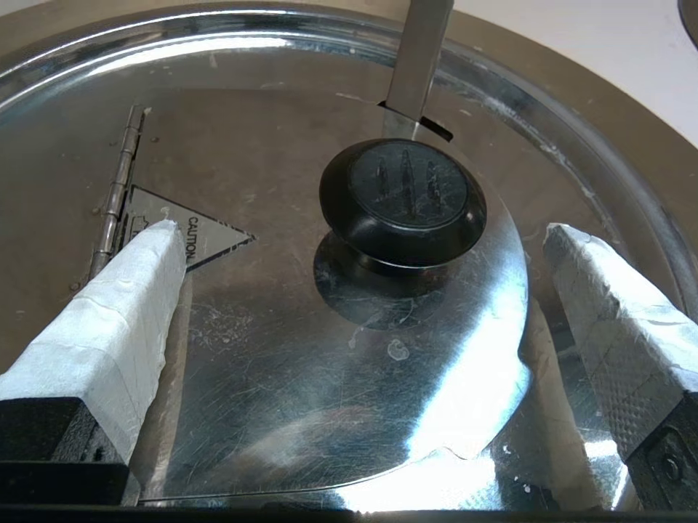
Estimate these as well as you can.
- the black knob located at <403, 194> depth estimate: 0.131 m
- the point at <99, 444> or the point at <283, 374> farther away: the point at <283, 374>
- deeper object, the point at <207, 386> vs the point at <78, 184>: the point at <78, 184>
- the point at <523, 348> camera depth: 0.134 m
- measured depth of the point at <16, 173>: 0.152 m
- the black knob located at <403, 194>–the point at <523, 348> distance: 0.055 m
